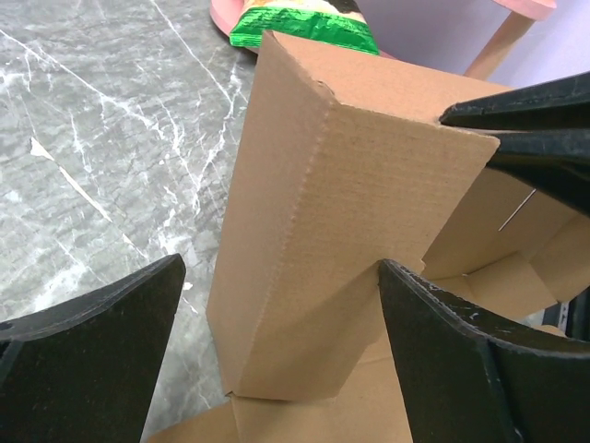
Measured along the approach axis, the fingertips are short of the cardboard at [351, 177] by 0.8cm.
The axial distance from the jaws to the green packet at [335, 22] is 37.6cm.
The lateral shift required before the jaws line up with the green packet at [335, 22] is 5.0cm right.
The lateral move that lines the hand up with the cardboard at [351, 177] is 2.5cm right.
